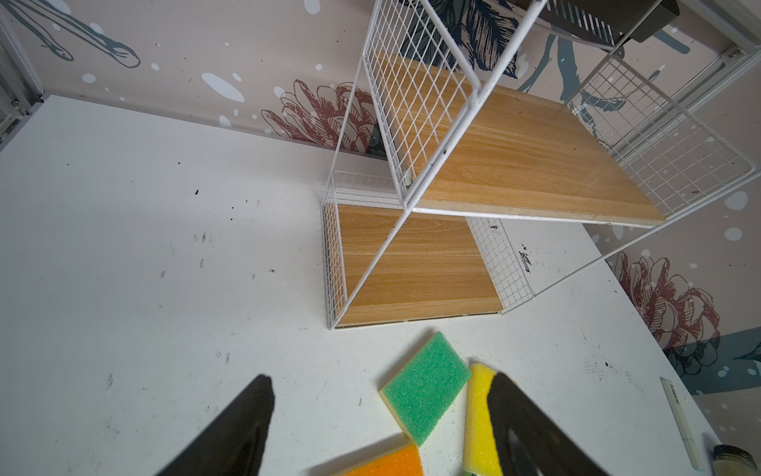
Work out how far left or right the loose yellow sponge near [478, 411] is from the claw. (Unit: inches) A rough figure will do.
5 inches right
How far should the fingers shift up or down, in the wrist frame, to be in line with the loose yellow sponge near [478, 411], in inches? A rough figure will do.
10 inches down
Distance and direction, both horizontal and vertical, from the gripper's aim to the light green sponge near [424, 387], in inches? A rough figure will do.
2 inches right and 9 inches down
Would the gripper have to move left or right to meet the bottom board near [415, 264]?
right
Compute the distance along the gripper's forward axis from the finger tips to the bottom board near [415, 264]. (Unit: inches) A rough figure will do.
12 inches
Would moving the gripper 9.3 inches in its pointing direction leave it still before the light green sponge near [424, 387]?
nope
